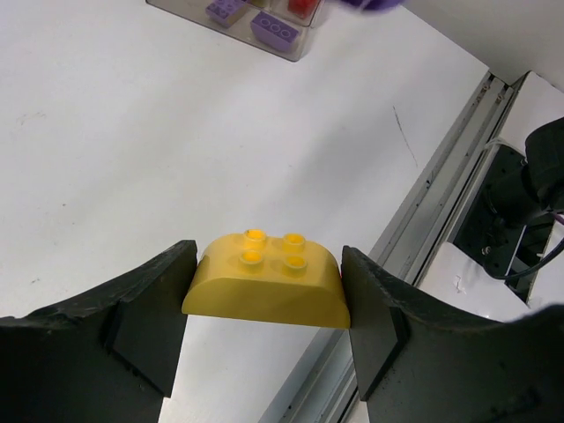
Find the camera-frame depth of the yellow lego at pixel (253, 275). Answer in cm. Approx. 12 centimetres.
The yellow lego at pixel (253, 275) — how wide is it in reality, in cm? Approx. 3 centimetres.
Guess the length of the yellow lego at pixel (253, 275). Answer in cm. Approx. 5 centimetres.
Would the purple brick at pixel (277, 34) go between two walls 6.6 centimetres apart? Yes.
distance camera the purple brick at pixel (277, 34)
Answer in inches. Approx. 19 inches.
